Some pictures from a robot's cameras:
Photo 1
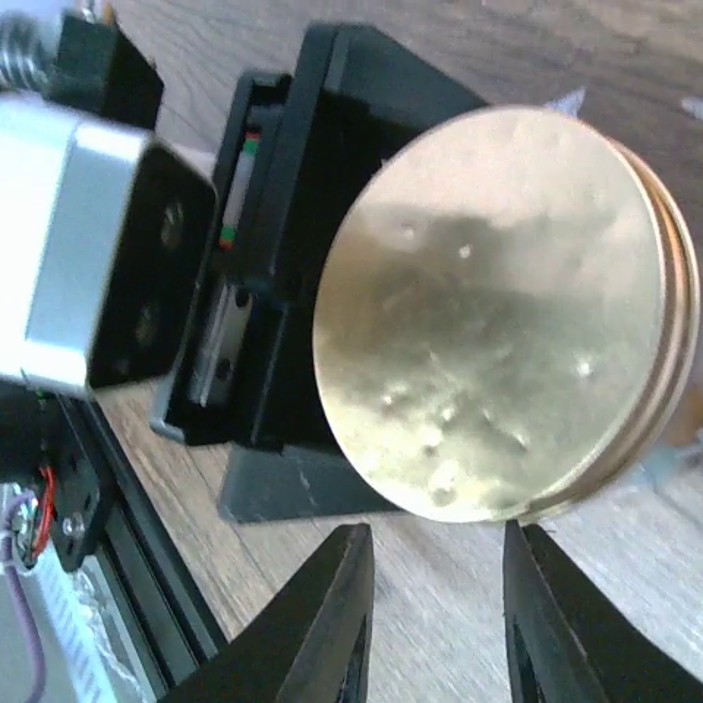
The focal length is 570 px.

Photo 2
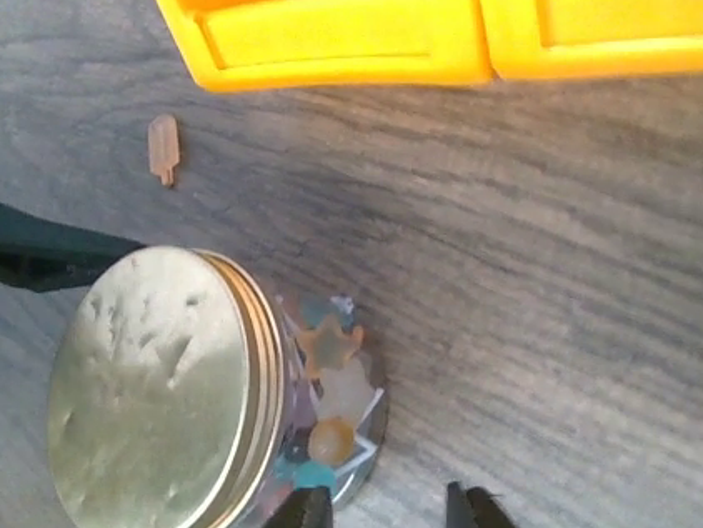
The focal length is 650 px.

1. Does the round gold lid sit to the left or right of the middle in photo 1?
right
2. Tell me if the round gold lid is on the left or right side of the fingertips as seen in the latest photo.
left
